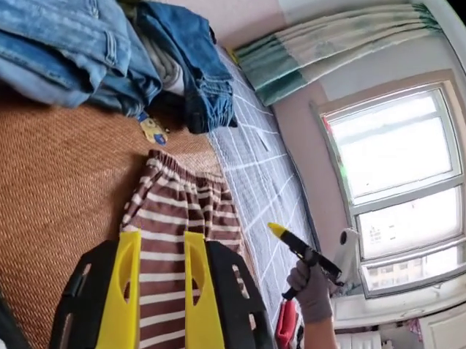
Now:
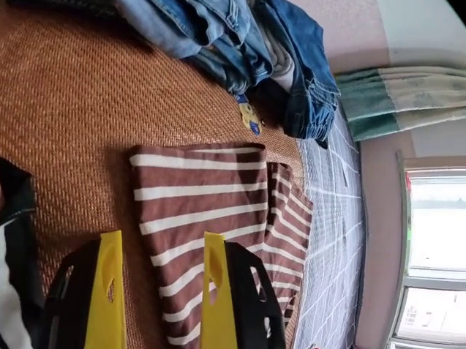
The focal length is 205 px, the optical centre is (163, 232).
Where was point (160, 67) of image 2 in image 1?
[59, 119]
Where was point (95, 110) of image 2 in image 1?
[15, 183]
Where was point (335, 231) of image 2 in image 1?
[267, 195]
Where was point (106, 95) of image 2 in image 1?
[20, 166]
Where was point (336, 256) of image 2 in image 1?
[276, 215]
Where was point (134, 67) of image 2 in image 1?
[37, 129]
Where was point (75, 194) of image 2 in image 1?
[25, 261]
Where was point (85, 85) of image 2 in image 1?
[1, 164]
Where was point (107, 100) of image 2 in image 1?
[23, 170]
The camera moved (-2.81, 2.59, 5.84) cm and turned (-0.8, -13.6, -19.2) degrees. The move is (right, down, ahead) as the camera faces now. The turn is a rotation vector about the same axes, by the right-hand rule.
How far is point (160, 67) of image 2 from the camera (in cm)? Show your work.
Same point in image 1: (59, 119)
Lens distortion: too large to triangulate
Depth by eye: about 27.3 cm
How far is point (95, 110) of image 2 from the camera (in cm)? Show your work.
Same point in image 1: (15, 183)
Lens distortion: too large to triangulate
Depth by eye: about 22.6 cm
